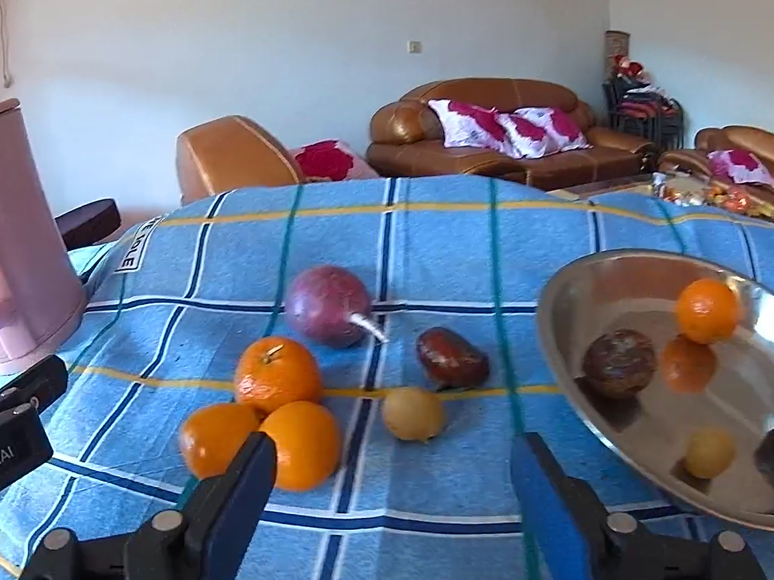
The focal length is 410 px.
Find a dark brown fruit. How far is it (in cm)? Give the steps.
Location: (451, 361)
Edges: (417, 358), (488, 358)
Size in pixels = 488 − 417 = 71 px
Physical size ≈ 3.7 cm
Depth = focal length × physical size ÷ size in pixels = 410 × 3.7 ÷ 71 = 21.4 cm
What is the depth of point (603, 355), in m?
0.198
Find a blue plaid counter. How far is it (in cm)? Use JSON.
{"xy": [420, 538], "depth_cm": 14.7}
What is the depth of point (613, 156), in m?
2.455
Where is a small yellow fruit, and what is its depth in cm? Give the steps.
Location: (413, 412)
Edges: (382, 414), (446, 414)
Size in pixels = 446 − 382 = 64 px
Physical size ≈ 3.0 cm
Depth = focal length × physical size ÷ size in pixels = 410 × 3.0 ÷ 64 = 19.2 cm
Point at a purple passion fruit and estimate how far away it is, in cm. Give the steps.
Location: (328, 304)
Edges: (285, 312), (370, 301)
Size in pixels = √((370 − 285)² + (312 − 301)²) = 86 px
Physical size ≈ 5.0 cm
Depth = focal length × physical size ÷ size in pixels = 410 × 5.0 ÷ 86 = 23.8 cm
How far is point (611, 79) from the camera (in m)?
2.974
